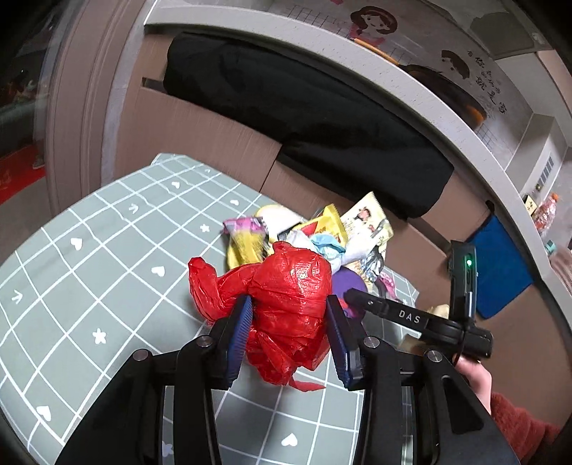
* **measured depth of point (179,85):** 352mm
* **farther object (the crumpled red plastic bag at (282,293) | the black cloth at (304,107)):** The black cloth
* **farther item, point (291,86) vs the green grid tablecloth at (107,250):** Point (291,86)
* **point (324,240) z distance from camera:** 263mm
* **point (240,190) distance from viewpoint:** 405mm
